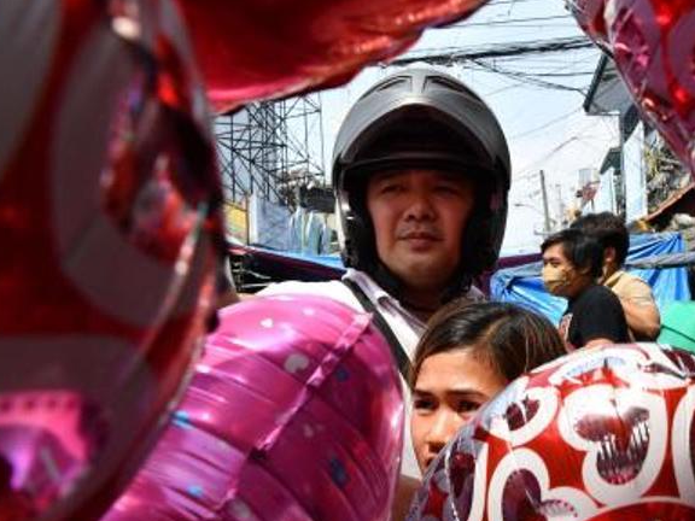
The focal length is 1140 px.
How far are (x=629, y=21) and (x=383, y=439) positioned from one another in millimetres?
348

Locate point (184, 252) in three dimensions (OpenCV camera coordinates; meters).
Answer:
(-0.05, 0.00, 0.36)

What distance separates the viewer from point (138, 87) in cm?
33

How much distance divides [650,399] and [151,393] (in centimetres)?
73

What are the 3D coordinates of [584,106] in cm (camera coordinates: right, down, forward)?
(165, -107, 784)

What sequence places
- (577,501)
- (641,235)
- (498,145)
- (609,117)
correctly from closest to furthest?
(577,501) < (498,145) < (641,235) < (609,117)

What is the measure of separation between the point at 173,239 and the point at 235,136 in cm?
1314

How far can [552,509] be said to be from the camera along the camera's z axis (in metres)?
1.01

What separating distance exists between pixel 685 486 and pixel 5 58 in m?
0.82

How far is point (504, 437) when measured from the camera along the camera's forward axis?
1.04 metres

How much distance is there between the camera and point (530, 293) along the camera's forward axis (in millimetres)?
9055

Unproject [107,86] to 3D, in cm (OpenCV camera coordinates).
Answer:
(-7, -5, 32)

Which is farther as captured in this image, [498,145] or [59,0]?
[498,145]

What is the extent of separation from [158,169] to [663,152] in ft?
38.0

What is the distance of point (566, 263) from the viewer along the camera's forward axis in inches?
124

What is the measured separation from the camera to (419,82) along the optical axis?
4.97 ft

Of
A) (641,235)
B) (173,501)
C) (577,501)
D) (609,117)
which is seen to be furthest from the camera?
(609,117)

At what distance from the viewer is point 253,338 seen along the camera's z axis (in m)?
0.82

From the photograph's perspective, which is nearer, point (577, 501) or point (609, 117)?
point (577, 501)

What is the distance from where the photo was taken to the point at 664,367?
3.50 feet

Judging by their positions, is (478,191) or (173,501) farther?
(478,191)

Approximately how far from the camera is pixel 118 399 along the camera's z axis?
37 cm

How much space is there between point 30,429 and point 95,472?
45 millimetres
